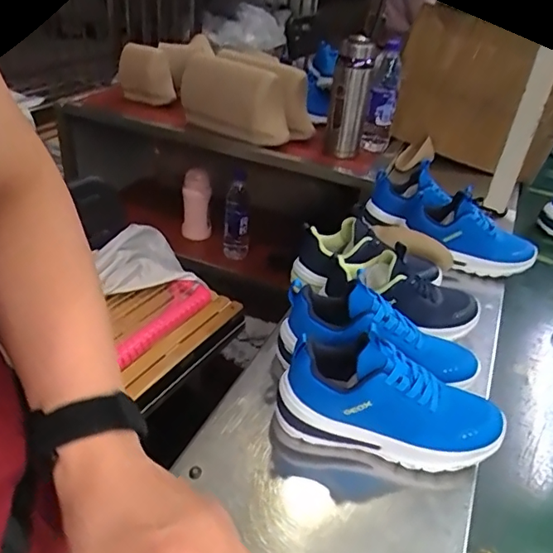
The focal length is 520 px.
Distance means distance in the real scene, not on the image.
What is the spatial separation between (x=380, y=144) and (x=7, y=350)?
38.99 inches

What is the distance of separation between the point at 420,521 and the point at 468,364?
0.186 m

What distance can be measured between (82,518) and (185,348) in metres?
0.720

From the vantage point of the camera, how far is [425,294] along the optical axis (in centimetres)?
65.5

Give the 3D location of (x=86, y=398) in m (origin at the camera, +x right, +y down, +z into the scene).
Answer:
(-0.106, 0.068, 0.293)

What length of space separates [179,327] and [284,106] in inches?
20.99

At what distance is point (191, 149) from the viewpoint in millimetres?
1443

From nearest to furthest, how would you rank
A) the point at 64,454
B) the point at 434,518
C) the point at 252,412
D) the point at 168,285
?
the point at 64,454 → the point at 434,518 → the point at 252,412 → the point at 168,285

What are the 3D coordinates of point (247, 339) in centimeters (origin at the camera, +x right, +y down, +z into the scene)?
(-7.8, 16.6, 138.9)

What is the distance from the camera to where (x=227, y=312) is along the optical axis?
1053mm

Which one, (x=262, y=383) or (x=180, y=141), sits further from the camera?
(x=180, y=141)

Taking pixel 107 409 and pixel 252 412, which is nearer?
pixel 107 409

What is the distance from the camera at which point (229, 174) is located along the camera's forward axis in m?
1.352

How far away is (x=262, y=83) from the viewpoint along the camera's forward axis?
1086 millimetres

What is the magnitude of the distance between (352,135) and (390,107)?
9.5 centimetres

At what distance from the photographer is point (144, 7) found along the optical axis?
7.401ft

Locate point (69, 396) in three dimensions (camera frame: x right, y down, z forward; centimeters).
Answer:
(-11.6, 6.7, 29.2)

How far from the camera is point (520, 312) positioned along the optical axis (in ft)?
2.669

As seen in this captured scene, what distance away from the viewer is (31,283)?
30.5cm

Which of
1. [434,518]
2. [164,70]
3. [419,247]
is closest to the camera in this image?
[434,518]

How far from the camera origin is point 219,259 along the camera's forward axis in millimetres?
1359

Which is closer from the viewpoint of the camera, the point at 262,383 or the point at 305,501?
the point at 305,501

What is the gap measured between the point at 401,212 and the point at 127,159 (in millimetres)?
1022
